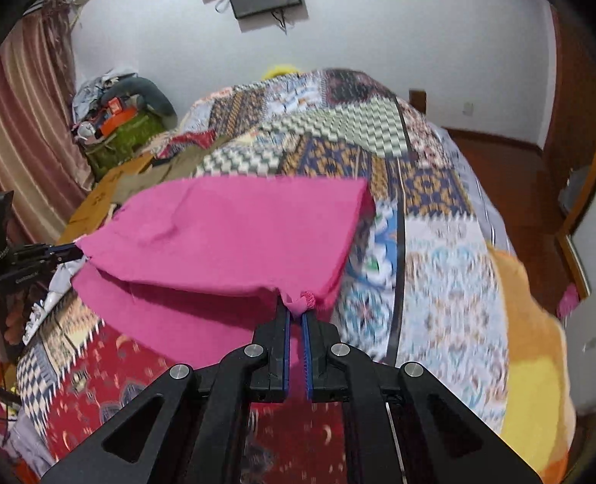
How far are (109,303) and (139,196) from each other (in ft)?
0.560

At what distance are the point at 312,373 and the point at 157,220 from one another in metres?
0.239

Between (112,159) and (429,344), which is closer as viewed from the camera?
(429,344)

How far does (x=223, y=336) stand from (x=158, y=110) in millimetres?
1856

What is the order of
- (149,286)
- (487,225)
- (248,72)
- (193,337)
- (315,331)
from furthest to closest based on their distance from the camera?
(248,72) → (487,225) → (149,286) → (193,337) → (315,331)

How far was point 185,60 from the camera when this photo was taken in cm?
111.3

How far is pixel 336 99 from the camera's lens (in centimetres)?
51.5

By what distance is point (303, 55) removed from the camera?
3.630ft

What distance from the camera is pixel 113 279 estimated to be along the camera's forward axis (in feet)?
0.591

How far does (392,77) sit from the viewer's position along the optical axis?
113.0 cm

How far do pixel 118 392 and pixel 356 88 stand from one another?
695 mm

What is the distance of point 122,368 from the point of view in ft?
0.381

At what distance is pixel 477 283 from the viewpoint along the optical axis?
17.2 centimetres

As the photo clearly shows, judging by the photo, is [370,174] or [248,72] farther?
[248,72]

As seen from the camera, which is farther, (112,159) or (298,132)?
(112,159)

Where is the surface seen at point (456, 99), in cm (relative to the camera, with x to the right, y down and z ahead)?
(108.2, -97.5, 111.6)

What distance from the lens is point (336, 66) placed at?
3.735 ft

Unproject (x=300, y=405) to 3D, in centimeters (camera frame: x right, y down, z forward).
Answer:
(0.2, 10.3, 12.3)

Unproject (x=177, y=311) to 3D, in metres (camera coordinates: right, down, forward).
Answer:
(-0.091, 0.052, 0.156)

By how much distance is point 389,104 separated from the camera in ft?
1.392

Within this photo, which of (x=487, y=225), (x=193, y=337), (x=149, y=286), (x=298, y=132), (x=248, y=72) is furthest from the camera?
(x=248, y=72)

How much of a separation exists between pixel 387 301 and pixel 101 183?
1111 millimetres

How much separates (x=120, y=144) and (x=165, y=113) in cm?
43.3
